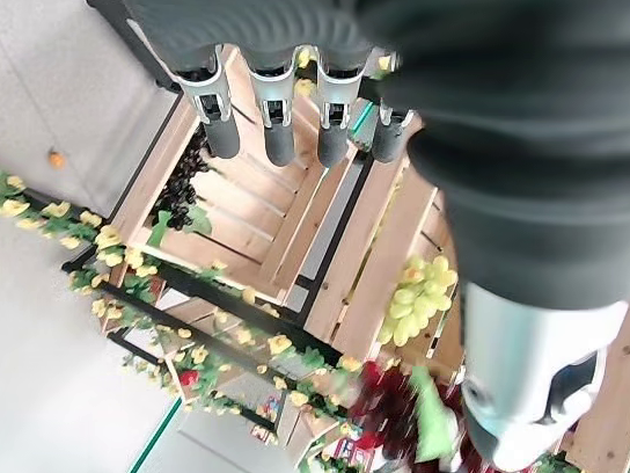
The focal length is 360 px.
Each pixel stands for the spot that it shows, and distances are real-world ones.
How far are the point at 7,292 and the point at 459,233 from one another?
4.058 feet

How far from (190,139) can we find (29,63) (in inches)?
17.04

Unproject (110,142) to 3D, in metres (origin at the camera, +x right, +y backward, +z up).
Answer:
(-0.630, -1.158, 0.288)

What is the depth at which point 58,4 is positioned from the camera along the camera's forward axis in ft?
3.025

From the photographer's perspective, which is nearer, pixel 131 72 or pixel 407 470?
pixel 407 470

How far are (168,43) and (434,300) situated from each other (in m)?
0.489

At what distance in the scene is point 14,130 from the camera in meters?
0.891

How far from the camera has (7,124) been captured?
87.6cm

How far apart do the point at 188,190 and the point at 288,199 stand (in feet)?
1.138

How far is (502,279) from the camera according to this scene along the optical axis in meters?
0.068

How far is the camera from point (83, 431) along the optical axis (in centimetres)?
135.8

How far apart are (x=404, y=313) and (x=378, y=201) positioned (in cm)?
26.4

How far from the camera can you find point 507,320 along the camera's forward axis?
73 millimetres

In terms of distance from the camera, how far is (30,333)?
1.057m

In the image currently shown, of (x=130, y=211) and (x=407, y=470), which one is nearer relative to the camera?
(x=407, y=470)

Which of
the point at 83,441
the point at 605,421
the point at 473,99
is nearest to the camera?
the point at 473,99

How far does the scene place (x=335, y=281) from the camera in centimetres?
65.8

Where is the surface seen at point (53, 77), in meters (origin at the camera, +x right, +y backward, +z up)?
(-0.654, -0.953, 0.397)

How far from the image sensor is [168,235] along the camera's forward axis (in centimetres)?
77.9

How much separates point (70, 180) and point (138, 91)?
0.366 meters

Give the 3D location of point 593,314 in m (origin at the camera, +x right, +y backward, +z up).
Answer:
(0.050, -0.064, -0.014)

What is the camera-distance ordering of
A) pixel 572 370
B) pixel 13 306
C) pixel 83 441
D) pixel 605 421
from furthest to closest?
pixel 83 441 > pixel 13 306 > pixel 605 421 > pixel 572 370

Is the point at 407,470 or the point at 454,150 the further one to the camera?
the point at 407,470
